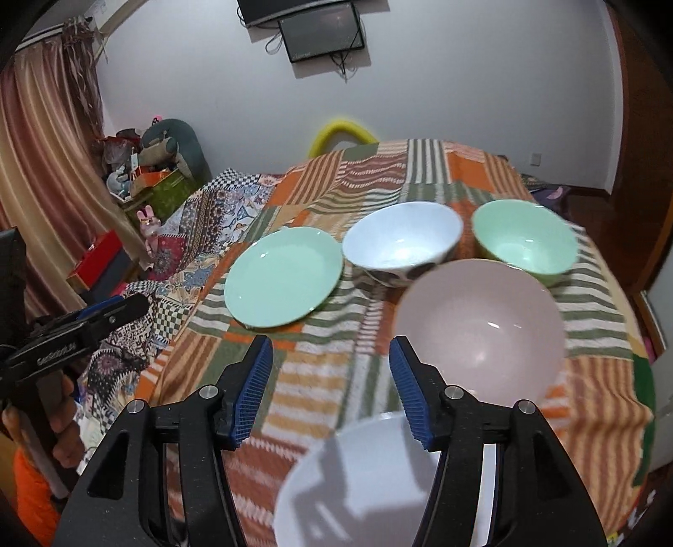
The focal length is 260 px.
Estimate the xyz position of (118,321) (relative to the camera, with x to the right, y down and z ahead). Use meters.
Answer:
(-0.157, 0.031, 0.145)

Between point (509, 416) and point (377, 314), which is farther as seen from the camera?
point (377, 314)

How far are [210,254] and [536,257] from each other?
88.2 centimetres

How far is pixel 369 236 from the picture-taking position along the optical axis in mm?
345

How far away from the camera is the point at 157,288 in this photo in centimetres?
65.8

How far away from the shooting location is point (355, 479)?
0.569ft

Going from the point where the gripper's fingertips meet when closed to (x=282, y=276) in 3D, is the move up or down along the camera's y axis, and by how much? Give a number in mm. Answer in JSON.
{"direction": "up", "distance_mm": 42}

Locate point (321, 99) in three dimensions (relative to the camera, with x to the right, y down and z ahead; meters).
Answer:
(-0.046, -1.019, 1.221)

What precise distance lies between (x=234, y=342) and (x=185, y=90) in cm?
176.2

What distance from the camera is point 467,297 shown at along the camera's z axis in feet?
0.77

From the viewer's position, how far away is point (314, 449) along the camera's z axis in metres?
0.18

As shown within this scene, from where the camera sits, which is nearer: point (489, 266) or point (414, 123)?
point (489, 266)

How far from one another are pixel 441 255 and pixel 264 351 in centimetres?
20.2

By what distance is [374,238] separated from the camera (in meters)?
0.35

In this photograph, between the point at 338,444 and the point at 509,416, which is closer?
the point at 509,416

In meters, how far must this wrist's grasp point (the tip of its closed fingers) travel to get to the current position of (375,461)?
0.13

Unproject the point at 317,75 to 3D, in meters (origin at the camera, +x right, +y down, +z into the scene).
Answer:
(-0.066, -1.131, 1.111)

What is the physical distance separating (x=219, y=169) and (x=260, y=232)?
1.31 meters

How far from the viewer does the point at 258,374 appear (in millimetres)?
98

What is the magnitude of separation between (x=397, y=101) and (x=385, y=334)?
56.32 inches

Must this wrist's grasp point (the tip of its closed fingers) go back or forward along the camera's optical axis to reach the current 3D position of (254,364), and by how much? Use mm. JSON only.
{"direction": "back", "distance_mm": 33}

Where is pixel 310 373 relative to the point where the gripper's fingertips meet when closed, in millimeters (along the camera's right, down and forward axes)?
(-21, 62, 133)

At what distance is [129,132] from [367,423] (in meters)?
2.13

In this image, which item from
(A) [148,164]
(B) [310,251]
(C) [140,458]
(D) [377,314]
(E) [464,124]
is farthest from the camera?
(A) [148,164]

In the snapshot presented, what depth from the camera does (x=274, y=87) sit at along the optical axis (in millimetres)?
1179

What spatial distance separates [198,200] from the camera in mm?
897

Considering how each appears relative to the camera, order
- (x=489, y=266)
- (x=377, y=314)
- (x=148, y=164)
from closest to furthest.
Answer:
(x=489, y=266) → (x=377, y=314) → (x=148, y=164)
